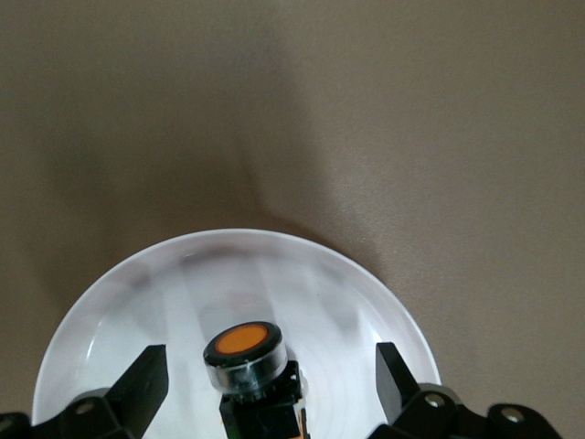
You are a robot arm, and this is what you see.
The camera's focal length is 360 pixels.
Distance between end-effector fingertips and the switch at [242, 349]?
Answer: Roughly 2.3 cm.
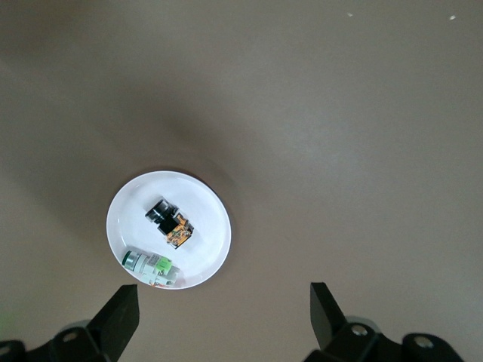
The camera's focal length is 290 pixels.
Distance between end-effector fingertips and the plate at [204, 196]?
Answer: Roughly 26.6 cm.
